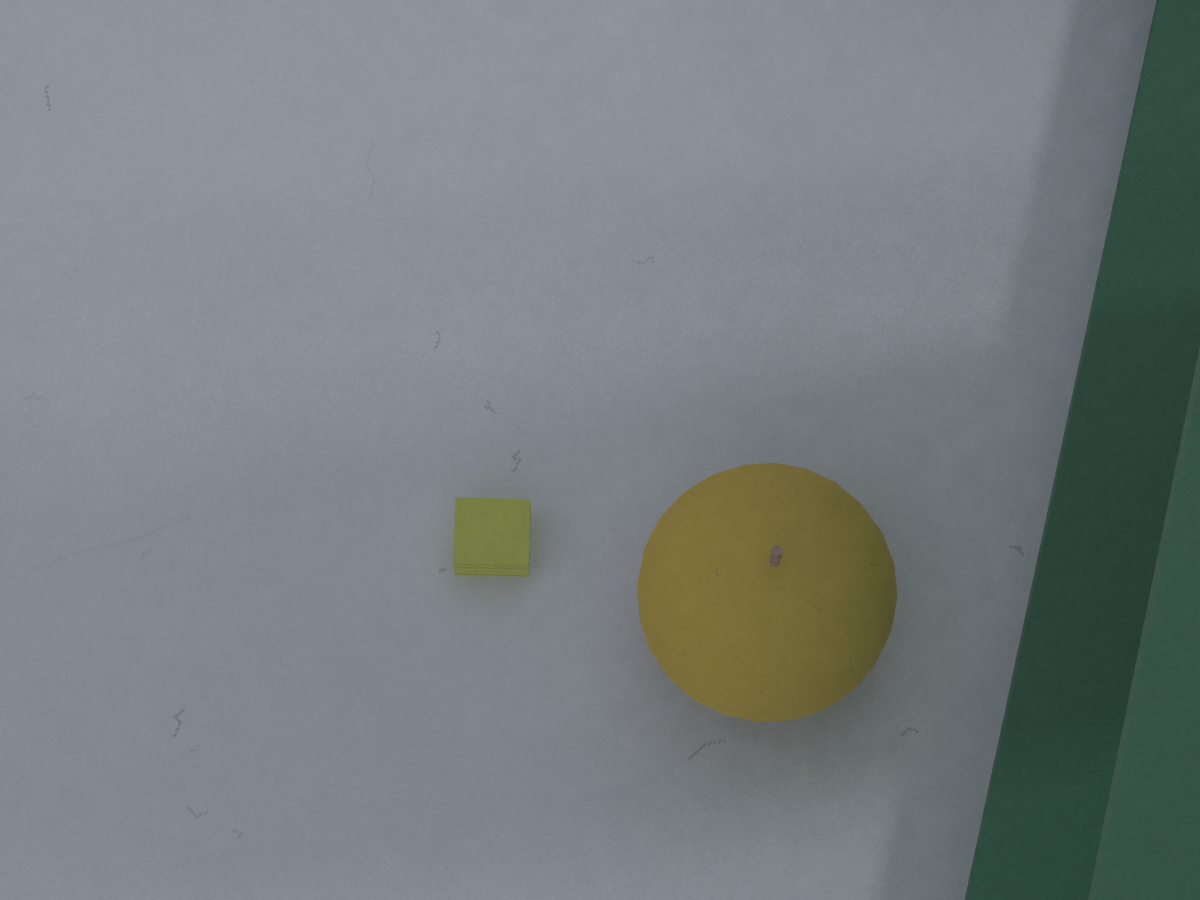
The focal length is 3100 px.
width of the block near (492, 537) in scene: 2 cm
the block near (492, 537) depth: 76 cm
